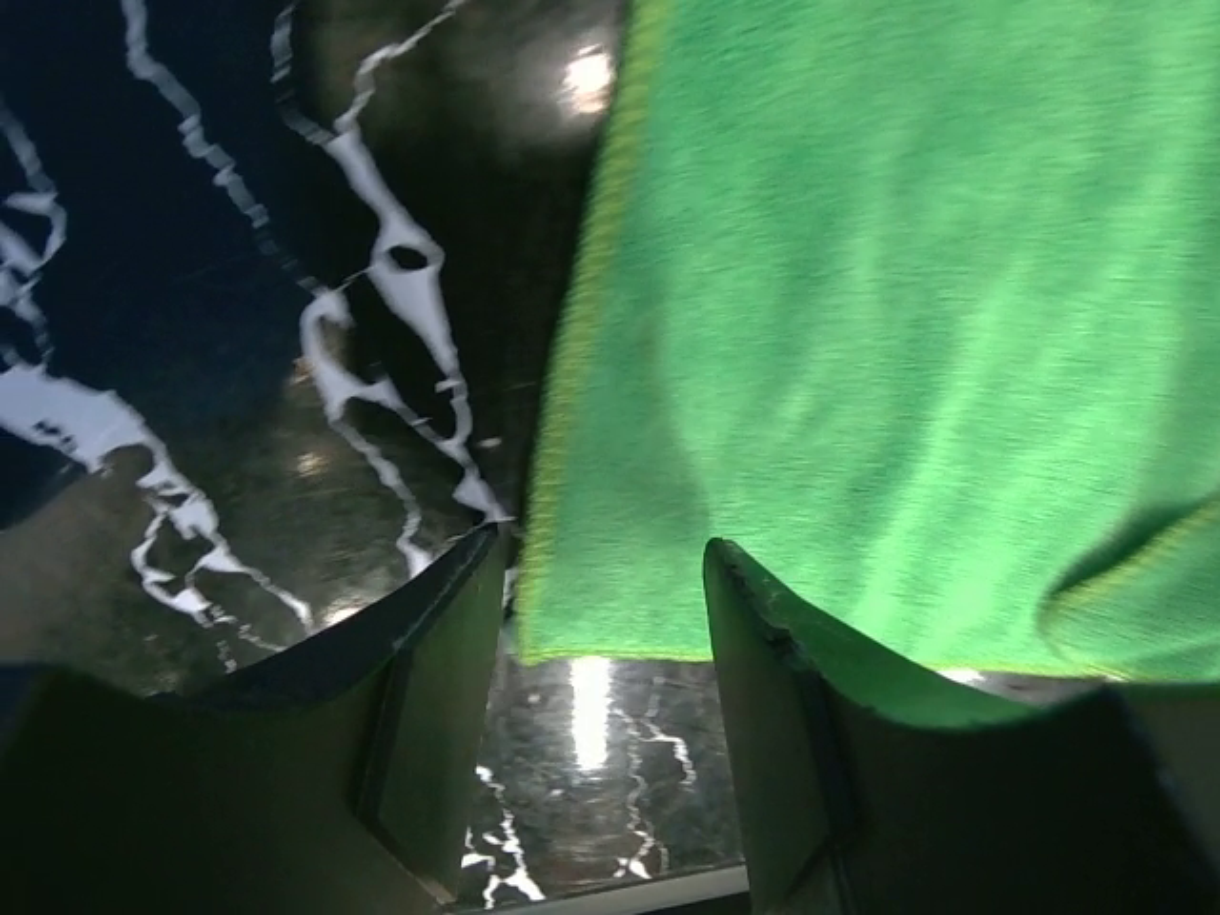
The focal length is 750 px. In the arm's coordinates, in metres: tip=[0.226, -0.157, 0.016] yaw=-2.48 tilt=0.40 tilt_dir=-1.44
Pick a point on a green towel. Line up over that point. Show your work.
Green towel: at (891, 328)
Going straight down, the gripper lands at: (593, 531)
Error right in the image ≈ 0.060 m
Error up in the image ≈ 0.042 m
Image right, in the arm's axes = (cos(yaw), sin(yaw)) = (cos(-2.48), sin(-2.48)) = (-0.789, -0.614)
Image up, in the arm's axes = (-sin(yaw), cos(yaw)) = (0.614, -0.789)
Move = error right × image right + error up × image up = 0.060 × (-0.789, -0.614) + 0.042 × (0.614, -0.789) = (-0.022, -0.070) m
Goal = tip + move = (0.226, -0.157) + (-0.022, -0.070) = (0.204, -0.227) m
Distance to move = √((-0.022)² + (-0.070)²) = 0.073 m
Lined up before the move (within 0.02 m)? 0.073 ≥ 0.02, so no
